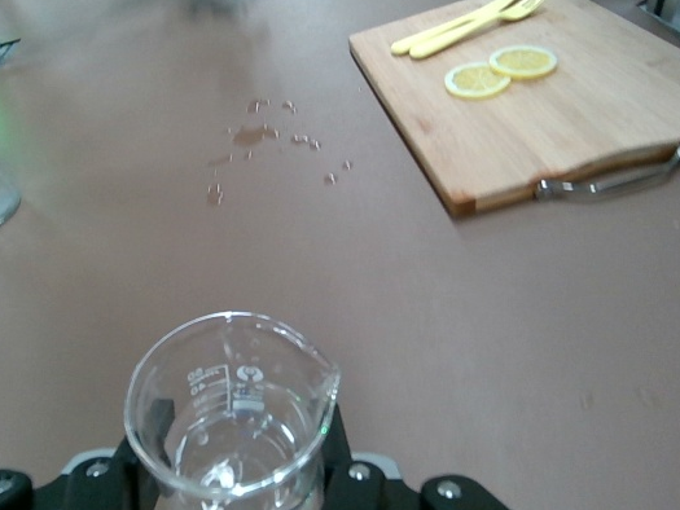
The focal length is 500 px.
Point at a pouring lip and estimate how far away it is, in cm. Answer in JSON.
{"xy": [166, 476], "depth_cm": 12.1}
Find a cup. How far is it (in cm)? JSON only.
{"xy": [229, 405], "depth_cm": 17.1}
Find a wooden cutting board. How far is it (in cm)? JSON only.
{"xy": [609, 111], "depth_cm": 38.9}
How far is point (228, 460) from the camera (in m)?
0.161
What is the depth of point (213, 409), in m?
0.169
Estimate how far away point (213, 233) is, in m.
0.436
